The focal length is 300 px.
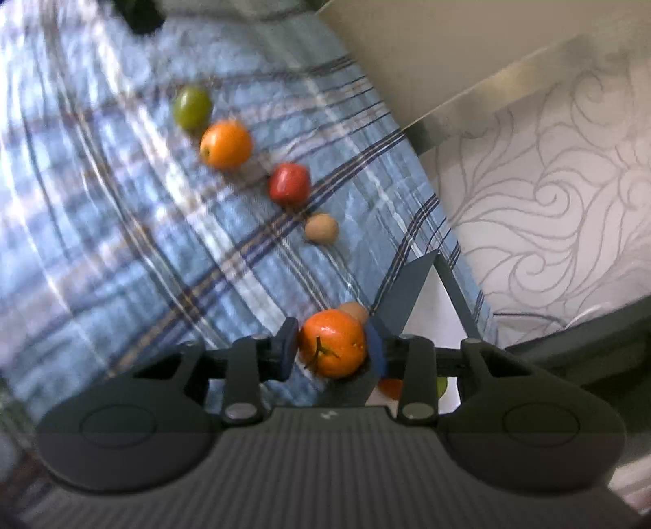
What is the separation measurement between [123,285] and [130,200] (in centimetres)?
4.6

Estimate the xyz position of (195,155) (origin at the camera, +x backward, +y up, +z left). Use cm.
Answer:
(-17.1, 5.9, 8.4)

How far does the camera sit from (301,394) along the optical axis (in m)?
0.16

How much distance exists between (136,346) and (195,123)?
0.446ft

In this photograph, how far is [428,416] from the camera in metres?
0.06

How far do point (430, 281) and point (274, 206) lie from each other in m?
0.19

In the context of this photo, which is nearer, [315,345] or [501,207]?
[315,345]

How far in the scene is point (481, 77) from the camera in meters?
0.39

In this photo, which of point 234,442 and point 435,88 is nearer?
point 234,442

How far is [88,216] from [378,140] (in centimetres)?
34.0

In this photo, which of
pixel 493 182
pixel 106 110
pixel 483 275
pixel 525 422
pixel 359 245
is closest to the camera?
pixel 525 422

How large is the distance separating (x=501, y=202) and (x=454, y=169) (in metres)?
0.11

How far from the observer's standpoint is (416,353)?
0.08 metres

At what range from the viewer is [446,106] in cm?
43.2

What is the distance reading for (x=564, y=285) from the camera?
51.2 centimetres

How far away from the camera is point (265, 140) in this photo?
0.23 m

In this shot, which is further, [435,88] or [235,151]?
[435,88]

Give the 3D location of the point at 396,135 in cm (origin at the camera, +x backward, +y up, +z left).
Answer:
(-38.6, 15.7, -9.1)

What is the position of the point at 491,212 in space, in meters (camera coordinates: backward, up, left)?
(-0.532, 0.074, -0.317)

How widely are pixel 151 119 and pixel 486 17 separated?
50.0cm

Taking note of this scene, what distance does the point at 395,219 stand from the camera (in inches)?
13.34

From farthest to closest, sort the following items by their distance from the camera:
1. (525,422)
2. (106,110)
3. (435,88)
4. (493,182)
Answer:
1. (493,182)
2. (435,88)
3. (106,110)
4. (525,422)

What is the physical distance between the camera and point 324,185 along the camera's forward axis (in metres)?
0.26
